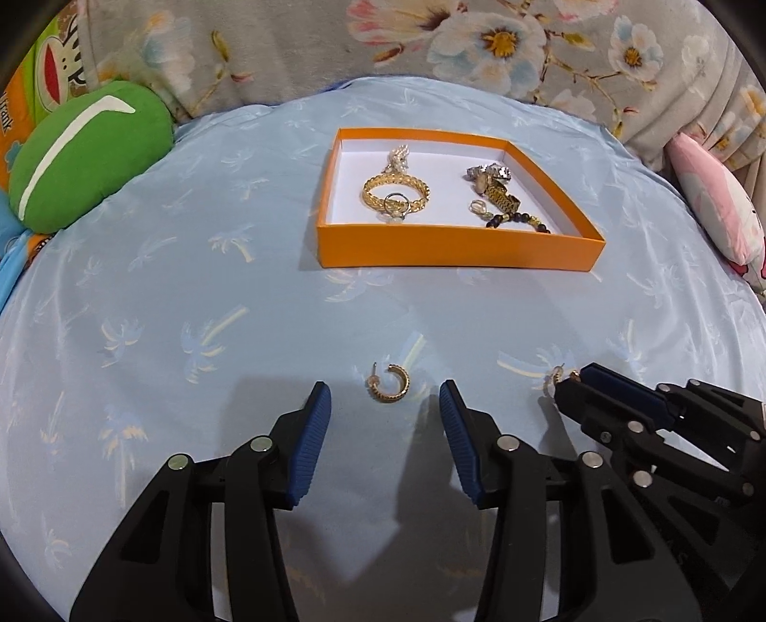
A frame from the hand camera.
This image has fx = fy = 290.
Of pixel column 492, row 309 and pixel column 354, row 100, pixel column 354, row 100 is higher.
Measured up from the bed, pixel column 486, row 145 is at 0.8 in.
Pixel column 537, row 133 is 1.2 in above the bed.
